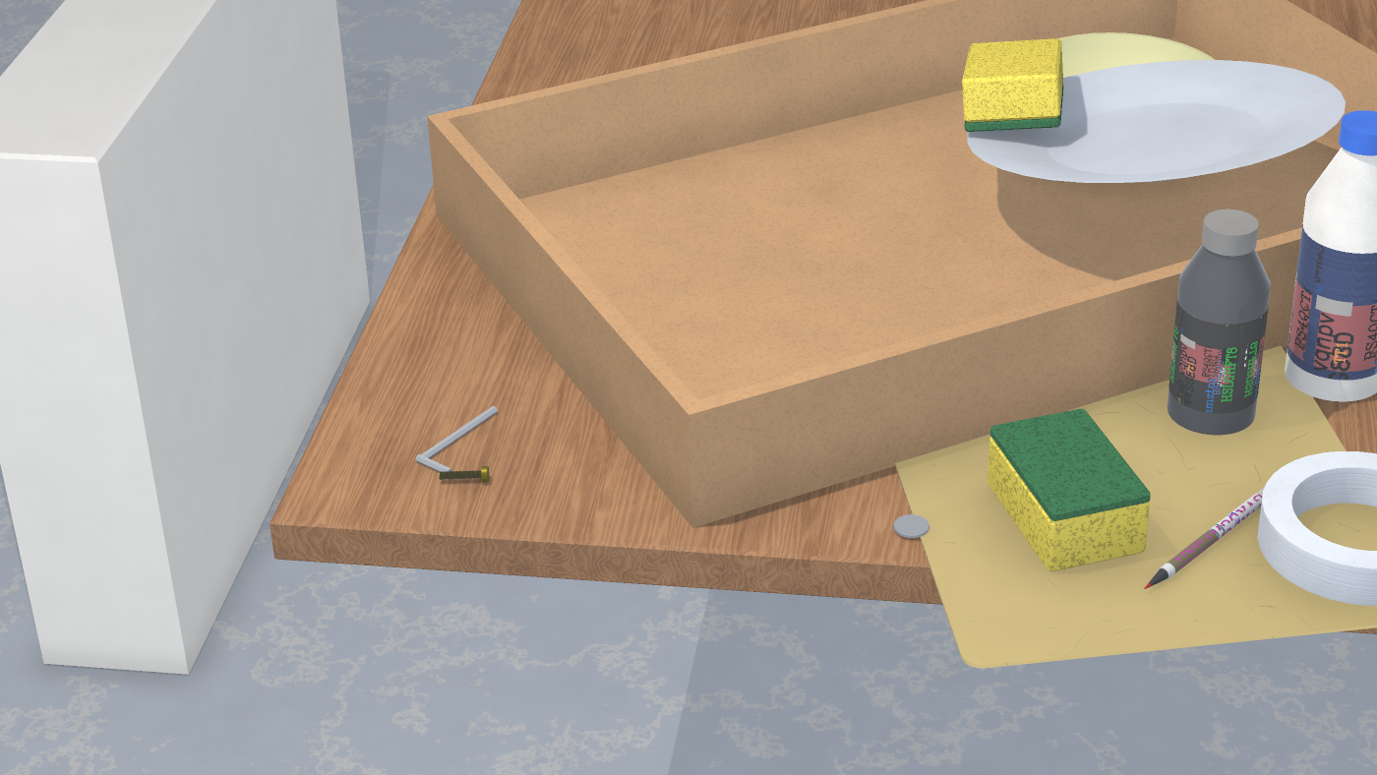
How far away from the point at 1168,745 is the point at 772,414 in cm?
137.2

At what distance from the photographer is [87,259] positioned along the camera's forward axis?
2441 millimetres

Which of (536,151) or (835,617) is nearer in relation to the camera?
(536,151)

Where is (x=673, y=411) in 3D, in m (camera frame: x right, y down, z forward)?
(-0.008, 0.013, 1.344)

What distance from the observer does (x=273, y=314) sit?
295.8 centimetres

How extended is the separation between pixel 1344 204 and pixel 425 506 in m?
0.542

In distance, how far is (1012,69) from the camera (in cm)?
160.6

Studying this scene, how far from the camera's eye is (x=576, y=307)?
1448 mm

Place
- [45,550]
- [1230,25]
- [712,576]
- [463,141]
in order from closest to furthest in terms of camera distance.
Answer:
[712,576], [463,141], [1230,25], [45,550]

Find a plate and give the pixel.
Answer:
[1168,122]

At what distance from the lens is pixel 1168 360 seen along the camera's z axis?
4.805 ft

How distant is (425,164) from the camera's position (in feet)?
12.217

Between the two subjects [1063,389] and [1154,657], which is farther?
[1154,657]

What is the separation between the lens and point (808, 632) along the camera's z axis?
276.3 cm

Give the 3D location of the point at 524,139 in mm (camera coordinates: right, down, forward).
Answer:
(-110, -166, 1657)

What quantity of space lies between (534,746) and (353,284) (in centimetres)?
90.2

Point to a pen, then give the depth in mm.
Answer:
(1207, 539), 1328 mm

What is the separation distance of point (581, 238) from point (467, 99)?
231.6cm

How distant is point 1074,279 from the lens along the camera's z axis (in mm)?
1570
